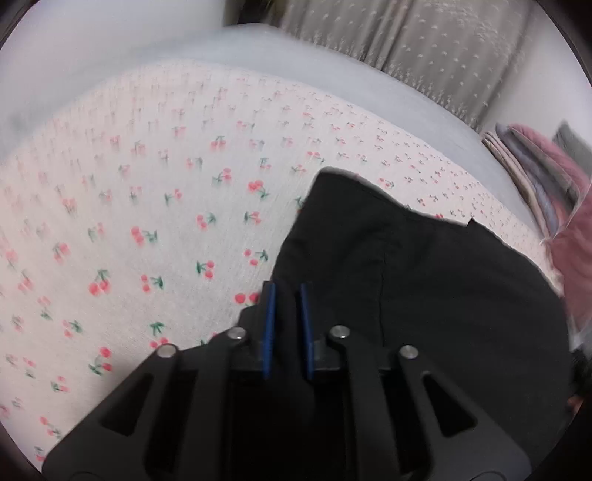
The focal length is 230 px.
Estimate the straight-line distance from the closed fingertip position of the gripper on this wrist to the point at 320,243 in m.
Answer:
0.04

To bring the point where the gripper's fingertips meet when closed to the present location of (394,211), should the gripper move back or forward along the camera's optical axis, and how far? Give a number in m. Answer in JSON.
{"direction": "forward", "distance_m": 0.048}

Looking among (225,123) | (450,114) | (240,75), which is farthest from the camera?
(450,114)

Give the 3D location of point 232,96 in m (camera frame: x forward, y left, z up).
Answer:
(0.246, 0.070, 0.174)

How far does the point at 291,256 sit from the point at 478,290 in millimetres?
183

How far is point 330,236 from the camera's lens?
14.7cm

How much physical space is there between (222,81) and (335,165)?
228 mm

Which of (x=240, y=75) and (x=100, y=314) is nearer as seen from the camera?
(x=100, y=314)

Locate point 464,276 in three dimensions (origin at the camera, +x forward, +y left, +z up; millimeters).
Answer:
(158, -161, -38)

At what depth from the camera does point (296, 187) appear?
17.1cm

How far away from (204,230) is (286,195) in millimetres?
65

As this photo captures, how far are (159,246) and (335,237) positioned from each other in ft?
0.36

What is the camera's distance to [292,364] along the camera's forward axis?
0.09 m

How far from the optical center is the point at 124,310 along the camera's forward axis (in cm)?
9.2

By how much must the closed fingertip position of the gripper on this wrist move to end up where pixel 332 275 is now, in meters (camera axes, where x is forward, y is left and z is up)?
(0.004, -0.028, 0.010)

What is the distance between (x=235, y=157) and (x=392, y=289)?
0.16m

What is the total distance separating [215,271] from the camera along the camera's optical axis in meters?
0.12

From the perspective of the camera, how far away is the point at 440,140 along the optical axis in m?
0.39

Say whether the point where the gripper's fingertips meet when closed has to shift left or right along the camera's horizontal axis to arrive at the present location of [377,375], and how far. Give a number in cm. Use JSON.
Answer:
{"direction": "right", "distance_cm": 2.8}

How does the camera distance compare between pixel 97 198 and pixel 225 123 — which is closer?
pixel 97 198

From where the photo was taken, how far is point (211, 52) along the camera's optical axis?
0.40 meters

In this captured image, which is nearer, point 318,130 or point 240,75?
point 318,130

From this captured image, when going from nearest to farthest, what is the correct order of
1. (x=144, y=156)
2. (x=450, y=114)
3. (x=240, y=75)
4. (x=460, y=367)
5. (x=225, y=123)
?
(x=460, y=367)
(x=144, y=156)
(x=225, y=123)
(x=240, y=75)
(x=450, y=114)

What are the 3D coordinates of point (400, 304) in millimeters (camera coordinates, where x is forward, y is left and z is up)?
(135, -76, -47)

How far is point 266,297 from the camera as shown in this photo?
101 mm

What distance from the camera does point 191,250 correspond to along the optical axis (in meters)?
0.12
